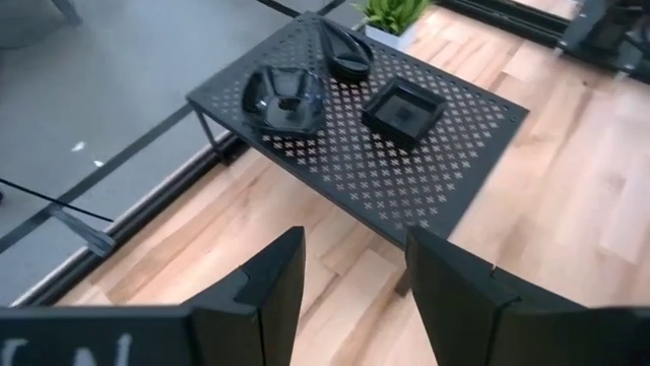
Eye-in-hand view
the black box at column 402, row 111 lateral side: Right.
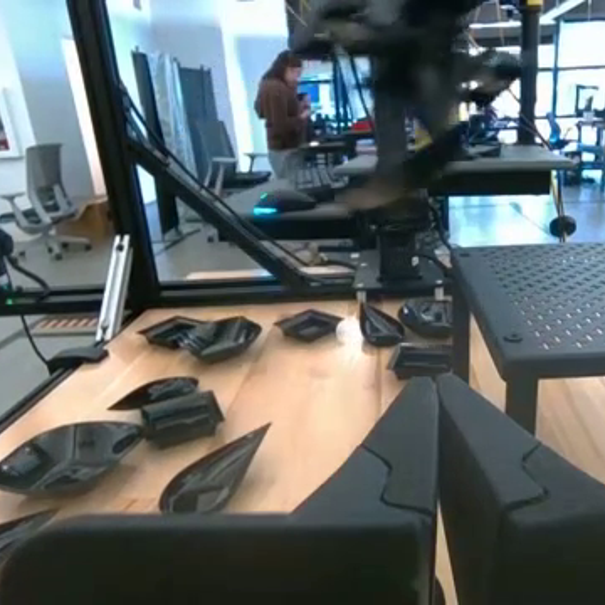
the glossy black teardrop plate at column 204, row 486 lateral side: Left.
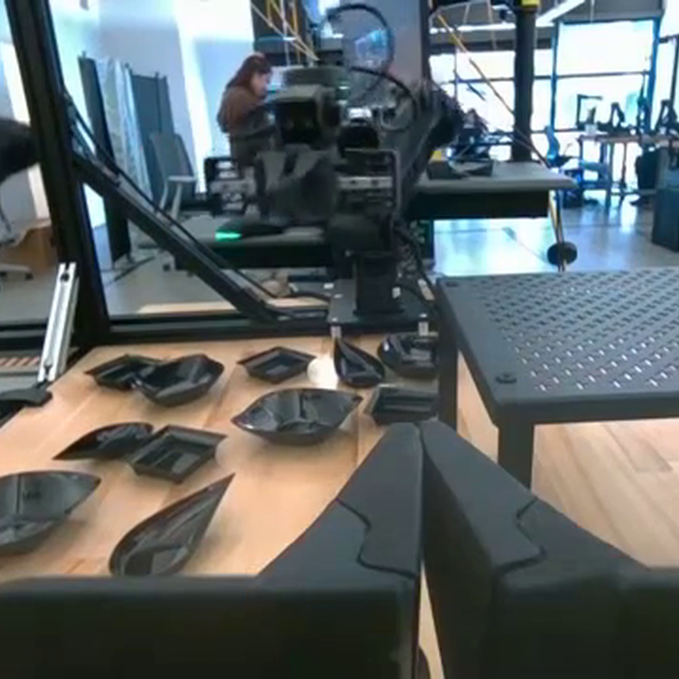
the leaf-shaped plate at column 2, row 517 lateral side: Left.
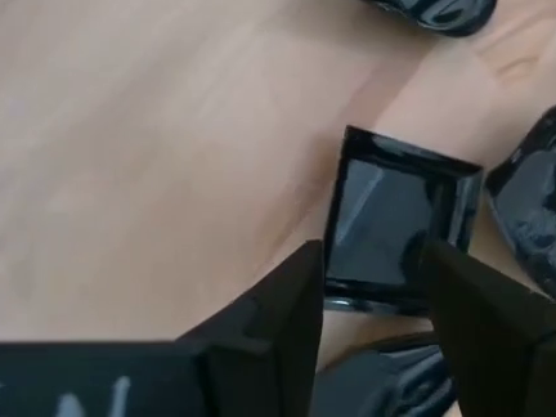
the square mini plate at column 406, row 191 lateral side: Right.
